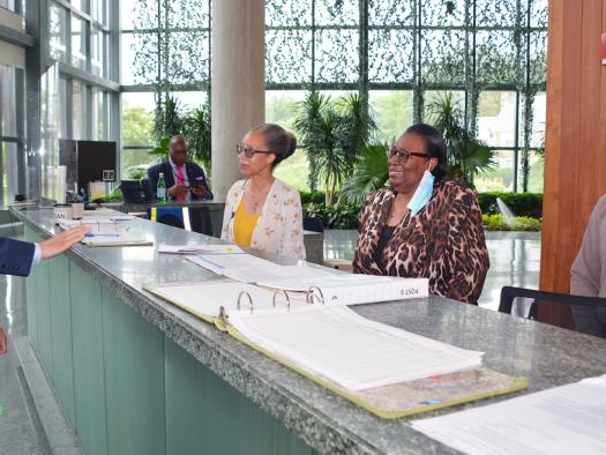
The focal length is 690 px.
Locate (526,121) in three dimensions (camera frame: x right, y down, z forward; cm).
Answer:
(498, -235, 1549)

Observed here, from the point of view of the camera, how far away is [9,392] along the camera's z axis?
12.9ft

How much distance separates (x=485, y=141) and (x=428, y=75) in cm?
193

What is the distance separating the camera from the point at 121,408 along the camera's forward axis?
2308 millimetres

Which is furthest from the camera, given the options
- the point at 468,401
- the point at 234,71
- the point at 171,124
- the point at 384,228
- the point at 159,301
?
the point at 171,124

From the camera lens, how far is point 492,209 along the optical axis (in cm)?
1503

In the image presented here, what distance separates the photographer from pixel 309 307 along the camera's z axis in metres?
1.30

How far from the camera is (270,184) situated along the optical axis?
3.51m

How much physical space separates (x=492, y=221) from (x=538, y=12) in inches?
200

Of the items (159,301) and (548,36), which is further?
(548,36)

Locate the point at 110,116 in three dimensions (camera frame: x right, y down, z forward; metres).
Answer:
(-4.45, -2.57, 15.64)

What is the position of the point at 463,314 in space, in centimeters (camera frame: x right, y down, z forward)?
(33, 18, 141)

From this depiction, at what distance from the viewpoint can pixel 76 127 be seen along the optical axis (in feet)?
47.6

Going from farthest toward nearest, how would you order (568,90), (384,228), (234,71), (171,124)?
(171,124) > (234,71) > (568,90) > (384,228)

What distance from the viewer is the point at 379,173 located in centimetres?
1275

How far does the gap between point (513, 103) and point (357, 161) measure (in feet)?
13.7

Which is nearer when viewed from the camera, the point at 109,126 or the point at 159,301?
the point at 159,301

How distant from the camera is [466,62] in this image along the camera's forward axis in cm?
1544

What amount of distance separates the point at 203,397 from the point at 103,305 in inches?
43.4

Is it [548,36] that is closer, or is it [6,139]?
[548,36]

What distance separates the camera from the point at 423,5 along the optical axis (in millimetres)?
15261

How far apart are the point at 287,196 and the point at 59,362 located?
1.51 m

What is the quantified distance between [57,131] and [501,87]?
12.2 m
